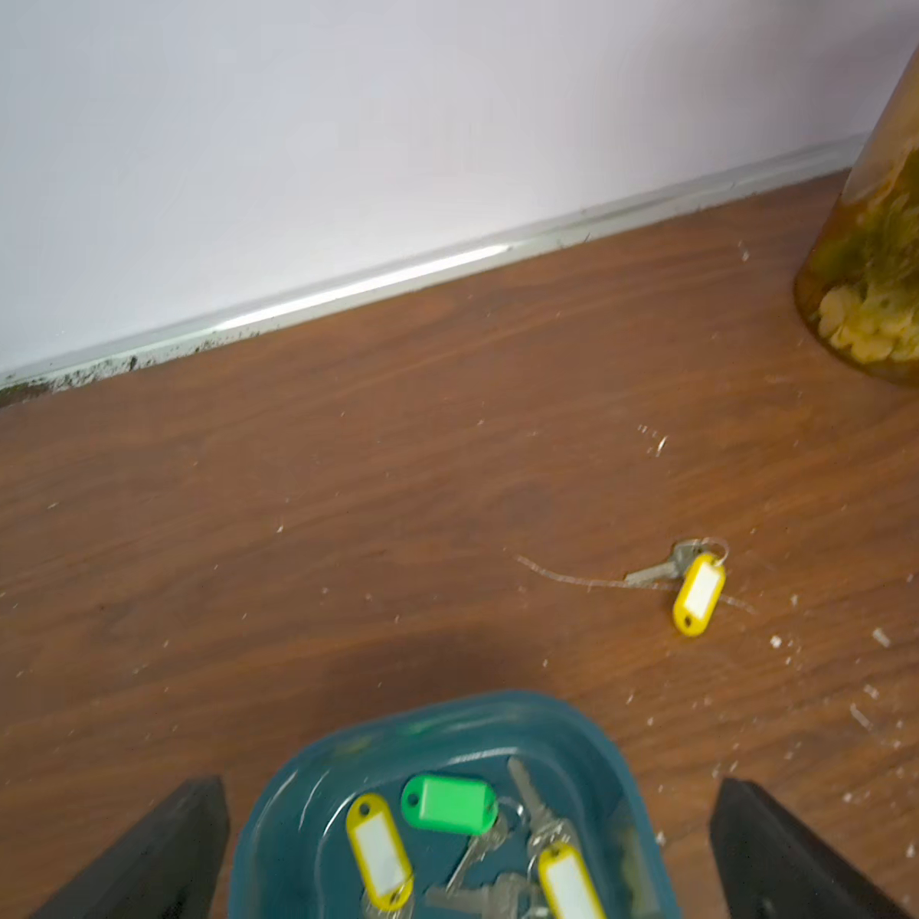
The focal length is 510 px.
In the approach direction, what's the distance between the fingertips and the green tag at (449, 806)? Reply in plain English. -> Looking down the gripper's axis, the fingertips are behind the green tag at (449, 806) by 9.7 centimeters.
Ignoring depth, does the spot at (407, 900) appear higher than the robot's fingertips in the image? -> No.
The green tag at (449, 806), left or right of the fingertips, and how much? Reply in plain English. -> Centering the tool tip on the green tag at (449, 806) calls for a sideways translation of 0.4 centimeters left.
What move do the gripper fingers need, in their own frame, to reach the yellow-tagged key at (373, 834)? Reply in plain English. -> For the tool tip to get to the yellow-tagged key at (373, 834), move it 3.9 centimeters left, 15.5 centimeters down and 8.4 centimeters forward.
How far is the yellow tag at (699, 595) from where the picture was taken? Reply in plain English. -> From the lens, the yellow tag at (699, 595) is about 29.1 centimeters away.
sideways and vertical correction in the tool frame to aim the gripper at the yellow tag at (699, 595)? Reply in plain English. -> To line the gripper up with the yellow tag at (699, 595) in its own frame, it should move 13.7 centimeters right and 9.4 centimeters down.
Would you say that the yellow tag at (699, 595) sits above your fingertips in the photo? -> Yes.
